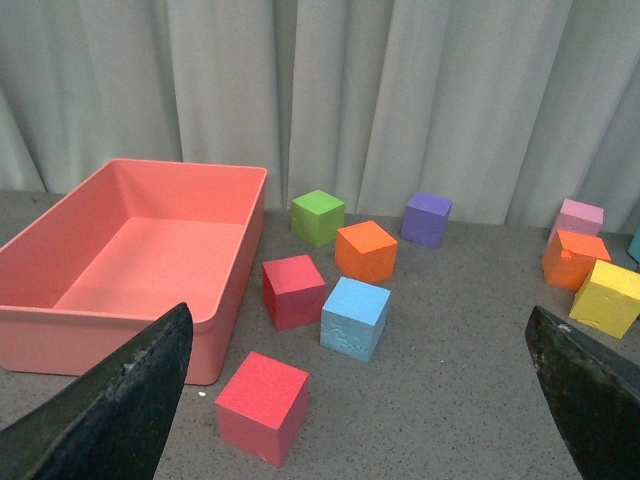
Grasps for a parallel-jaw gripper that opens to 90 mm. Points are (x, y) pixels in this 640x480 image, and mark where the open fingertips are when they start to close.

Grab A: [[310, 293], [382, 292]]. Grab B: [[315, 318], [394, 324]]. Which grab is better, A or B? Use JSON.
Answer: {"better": "B", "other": "slips"}

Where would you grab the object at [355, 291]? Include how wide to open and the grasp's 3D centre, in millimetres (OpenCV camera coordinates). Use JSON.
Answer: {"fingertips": [[314, 321], [392, 318]], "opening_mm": 90, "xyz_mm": [39, 84, 453]}

